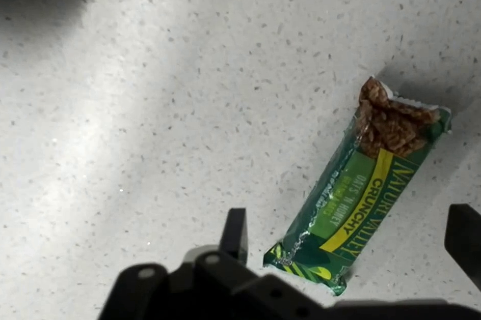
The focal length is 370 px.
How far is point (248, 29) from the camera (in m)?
0.188
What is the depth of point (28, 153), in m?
0.215
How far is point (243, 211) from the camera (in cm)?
15.2
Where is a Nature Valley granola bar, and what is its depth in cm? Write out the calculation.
Location: (361, 198)
Endpoints: (307, 279), (411, 100)
Size in the image = sqrt((411 - 307)^2 + (279 - 100)^2) = 207 px
Real size ≈ 10.8 cm
Depth = focal length * real size / size in the image = 370 * 10.8 / 207 = 19.3 cm
